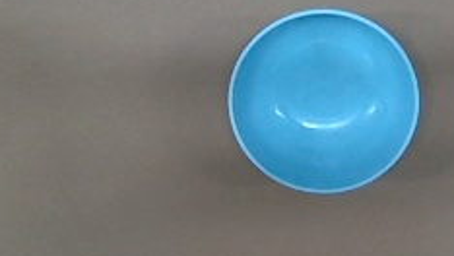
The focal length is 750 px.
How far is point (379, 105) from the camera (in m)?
0.569
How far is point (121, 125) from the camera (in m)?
0.588
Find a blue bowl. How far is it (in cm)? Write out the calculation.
Location: (323, 97)
Edge pixels: (229, 101), (418, 101)
Apparent size = 418 - 229 = 189 px
Actual size: about 13.7 cm
Distance = focal length * actual size / apparent size = 750 * 13.7 / 189 = 54.4 cm
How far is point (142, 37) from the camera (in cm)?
57.2
